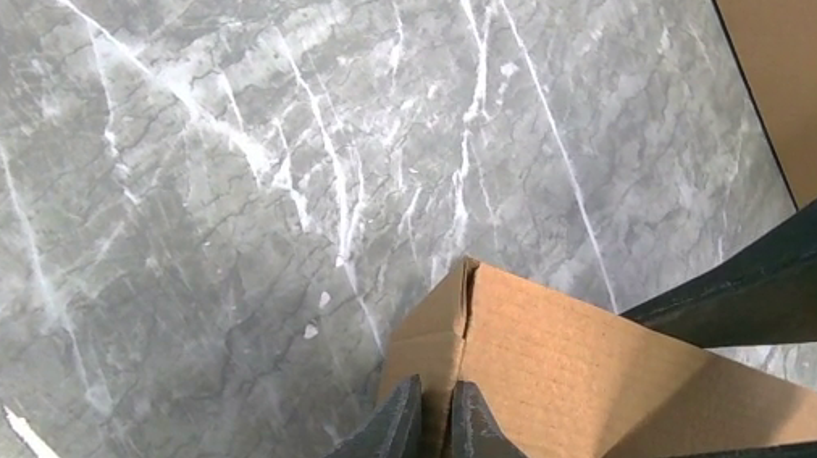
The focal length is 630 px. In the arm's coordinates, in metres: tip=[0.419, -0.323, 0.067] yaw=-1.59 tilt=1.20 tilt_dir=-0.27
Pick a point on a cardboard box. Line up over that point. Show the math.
Cardboard box: at (580, 381)
Spot straight below the gripper: (436, 395)
Error right in the picture ~ 0.043 m
Error up in the picture ~ 0.007 m
Picture right, in the arm's axes = (cos(yaw), sin(yaw)) = (cos(-1.59), sin(-1.59)) = (-0.019, -1.000)
Picture up, in the arm's axes = (-sin(yaw), cos(yaw)) = (1.000, -0.019)
Move = error right * picture right + error up * picture up = 0.043 * (-0.019, -1.000) + 0.007 * (1.000, -0.019) = (0.006, -0.043) m
New position = tip + move = (0.419, -0.323) + (0.006, -0.043) = (0.425, -0.366) m
Distance to move = sqrt(0.006**2 + (-0.043)**2) = 0.043 m
Lined up before moving (within 0.02 m)? 0.043 >= 0.02, so no
